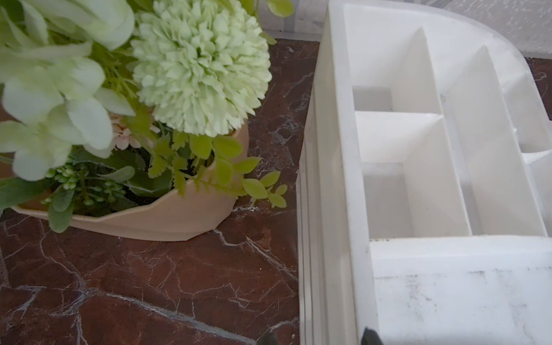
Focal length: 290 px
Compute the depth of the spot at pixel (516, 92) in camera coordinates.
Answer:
Close to 20.1 centimeters.
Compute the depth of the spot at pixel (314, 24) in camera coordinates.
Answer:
Close to 52.2 centimeters.
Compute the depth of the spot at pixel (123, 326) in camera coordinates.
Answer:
Close to 34.4 centimeters.
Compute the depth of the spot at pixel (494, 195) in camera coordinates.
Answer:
Close to 16.7 centimeters.
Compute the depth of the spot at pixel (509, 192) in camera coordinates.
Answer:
Close to 15.7 centimeters.
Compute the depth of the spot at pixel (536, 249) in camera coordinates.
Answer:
Close to 15.7 centimeters.
